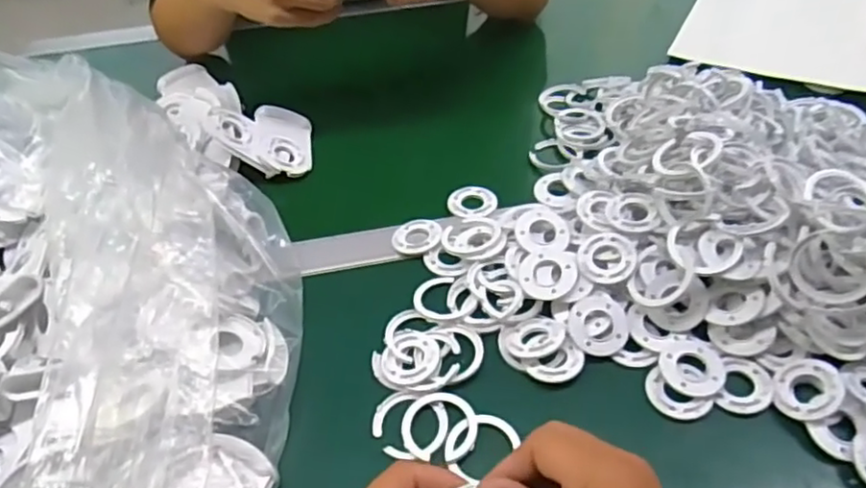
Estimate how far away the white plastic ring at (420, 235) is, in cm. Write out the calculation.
Opposite edges: (391, 237), (440, 237)
Actual size ≈ 4.3 cm
Apparent size = 440 - 391 = 49 px
Focal length ≈ 640 px
Depth = focal length × actual size / apparent size = 640 × 4.3 / 49 = 56.2 cm
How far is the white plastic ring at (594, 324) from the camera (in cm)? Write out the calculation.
Opposite edges: (597, 293), (597, 356)
Actual size ≈ 4.7 cm
Apparent size = 356 - 293 = 63 px
Depth = focal length × actual size / apparent size = 640 × 4.7 / 63 = 47.7 cm
